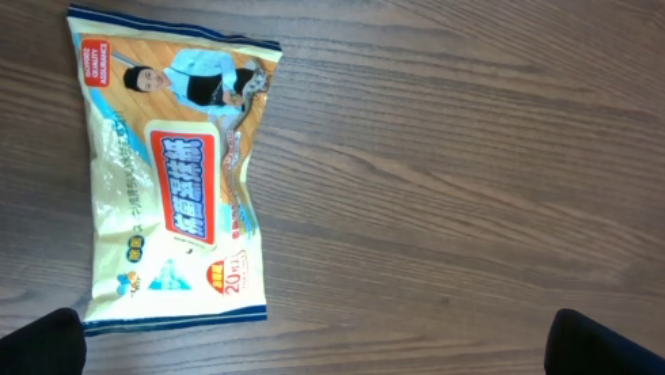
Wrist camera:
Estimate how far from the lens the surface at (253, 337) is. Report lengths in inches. 15.4 in.
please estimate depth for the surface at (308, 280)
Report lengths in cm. 39.5 cm.
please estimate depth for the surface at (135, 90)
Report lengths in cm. 26.6 cm.
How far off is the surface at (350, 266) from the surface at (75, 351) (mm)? 325 mm.
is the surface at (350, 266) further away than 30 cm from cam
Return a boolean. True
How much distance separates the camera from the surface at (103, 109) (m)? 0.268 m.
